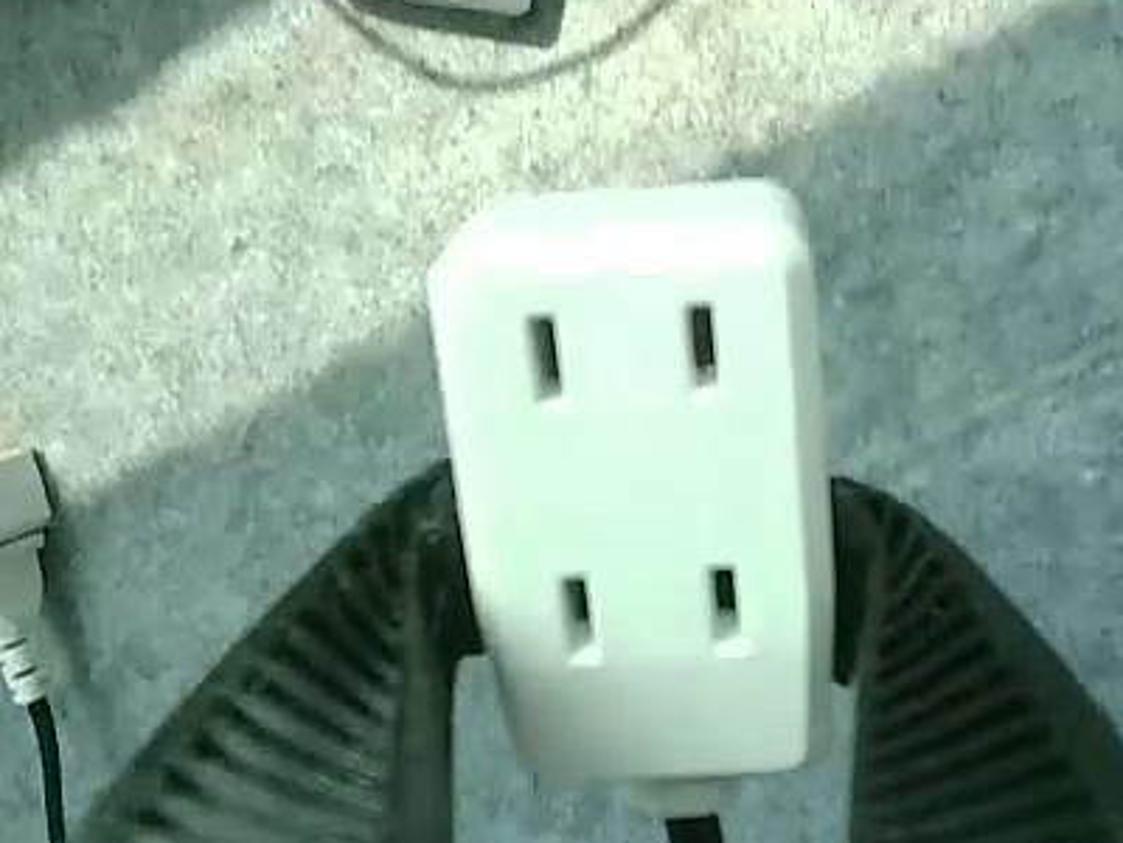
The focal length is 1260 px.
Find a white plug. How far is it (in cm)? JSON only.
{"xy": [621, 332], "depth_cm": 10.3}
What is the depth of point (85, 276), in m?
0.30
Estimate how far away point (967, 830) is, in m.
0.08
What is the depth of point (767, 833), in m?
0.28
